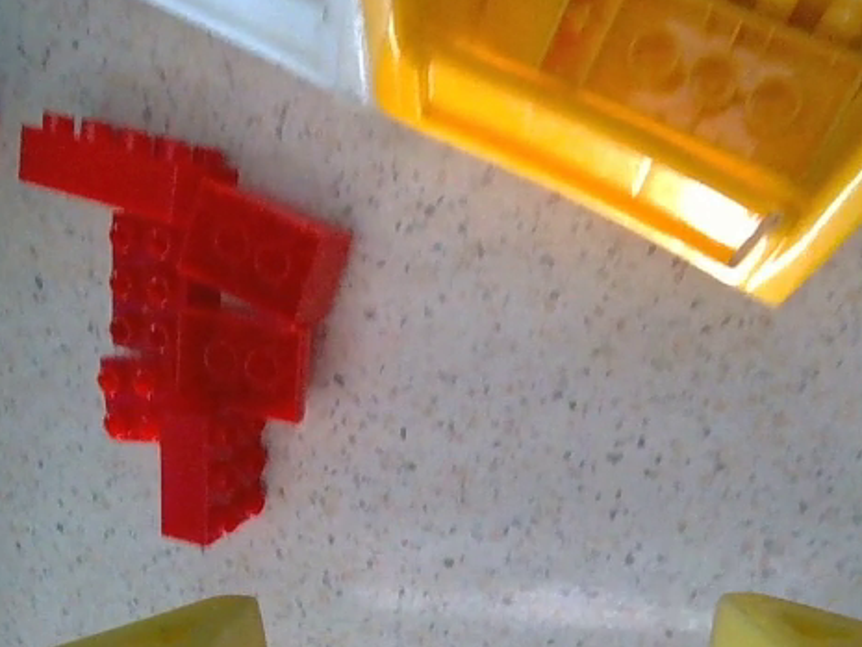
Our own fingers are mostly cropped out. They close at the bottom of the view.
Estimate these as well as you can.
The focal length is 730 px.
- fingertip-to-yellow-orange bin seen at [436, 95] displacement (meters; positive means right and down and forward): [-0.012, -0.051, 0.127]
